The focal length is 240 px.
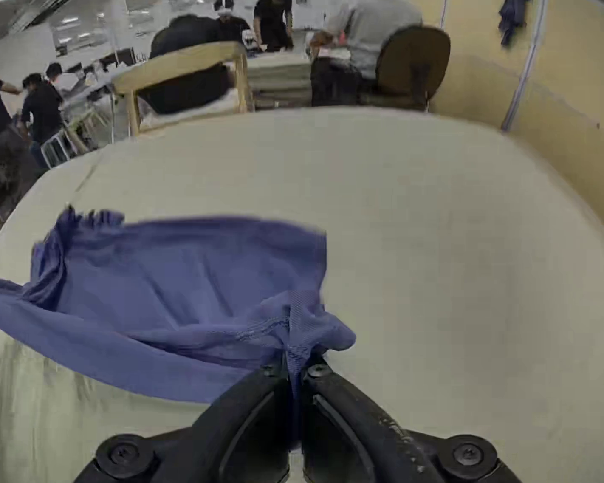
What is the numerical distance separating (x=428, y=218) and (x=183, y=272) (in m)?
0.331

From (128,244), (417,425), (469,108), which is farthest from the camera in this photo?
(469,108)

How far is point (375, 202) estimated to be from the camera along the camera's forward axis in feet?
1.135

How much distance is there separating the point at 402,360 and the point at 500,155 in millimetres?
657

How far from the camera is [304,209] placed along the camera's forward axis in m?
0.339

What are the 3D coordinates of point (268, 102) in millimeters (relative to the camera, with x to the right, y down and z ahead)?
(-228, -960, 1483)

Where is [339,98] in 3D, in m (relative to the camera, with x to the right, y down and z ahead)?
(0.224, -0.864, 1.288)

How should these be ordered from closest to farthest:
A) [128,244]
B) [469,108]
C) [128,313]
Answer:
[128,313]
[128,244]
[469,108]

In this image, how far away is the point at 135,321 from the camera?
0.194 meters

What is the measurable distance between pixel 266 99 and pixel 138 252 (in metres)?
1.566

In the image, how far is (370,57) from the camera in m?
0.914

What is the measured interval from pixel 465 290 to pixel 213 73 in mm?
1053

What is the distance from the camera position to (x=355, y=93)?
3.606ft

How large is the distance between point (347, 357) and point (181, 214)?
307mm

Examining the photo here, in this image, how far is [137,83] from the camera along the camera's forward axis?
0.594 meters

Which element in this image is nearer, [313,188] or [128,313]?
[128,313]

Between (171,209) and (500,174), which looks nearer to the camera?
(171,209)

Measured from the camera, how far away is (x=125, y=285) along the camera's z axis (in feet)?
0.734

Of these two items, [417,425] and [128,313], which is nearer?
[417,425]

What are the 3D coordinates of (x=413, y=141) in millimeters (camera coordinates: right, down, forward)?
(262, -238, 500)

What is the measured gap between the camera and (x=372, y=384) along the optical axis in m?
0.185

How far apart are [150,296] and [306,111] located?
24.26 inches

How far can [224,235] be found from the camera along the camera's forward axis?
0.950 ft
